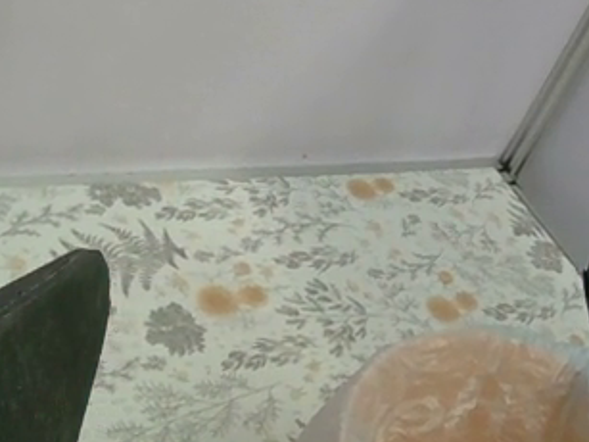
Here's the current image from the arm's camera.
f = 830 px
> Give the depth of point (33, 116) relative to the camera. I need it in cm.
85.5 centimeters
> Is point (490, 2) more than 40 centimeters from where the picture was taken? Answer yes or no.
yes
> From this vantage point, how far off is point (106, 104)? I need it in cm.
87.9 centimeters
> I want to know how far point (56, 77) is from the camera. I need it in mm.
833 millimeters
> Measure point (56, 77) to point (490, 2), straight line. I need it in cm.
52.5 centimeters
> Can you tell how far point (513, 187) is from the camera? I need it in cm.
123.0 centimeters
